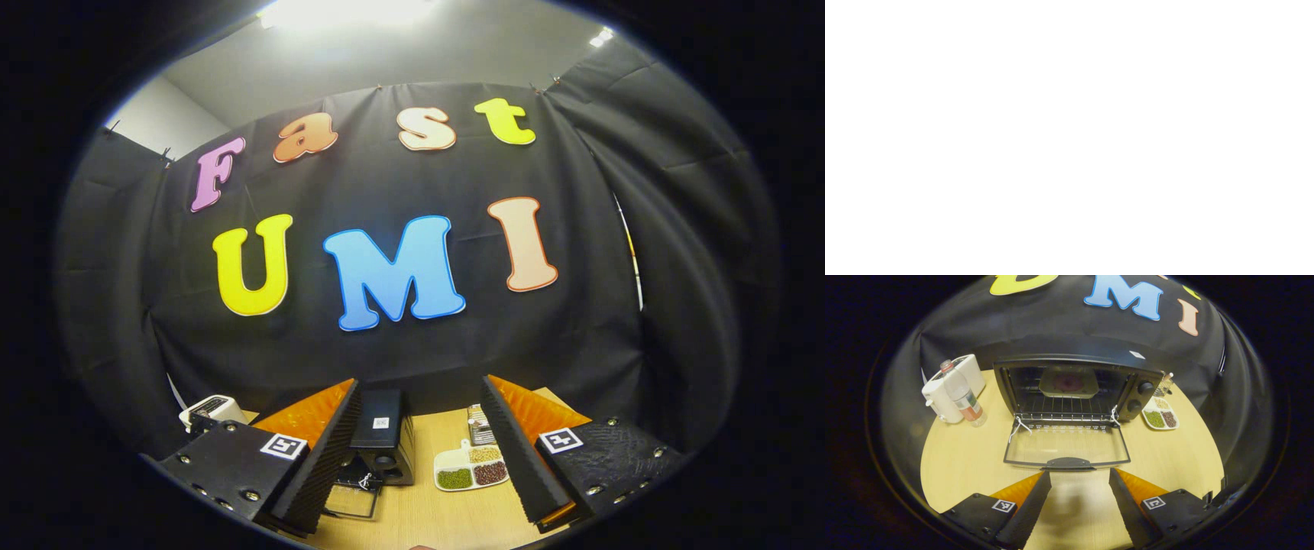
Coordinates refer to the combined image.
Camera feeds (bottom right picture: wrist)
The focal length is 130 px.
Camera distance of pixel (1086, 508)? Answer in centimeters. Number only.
19.9
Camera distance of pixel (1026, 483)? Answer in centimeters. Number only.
10.6
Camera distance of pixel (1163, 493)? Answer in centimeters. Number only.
6.5
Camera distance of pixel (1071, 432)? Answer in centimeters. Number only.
33.1
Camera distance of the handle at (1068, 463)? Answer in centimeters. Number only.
25.2
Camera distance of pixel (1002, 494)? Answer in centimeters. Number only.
8.0
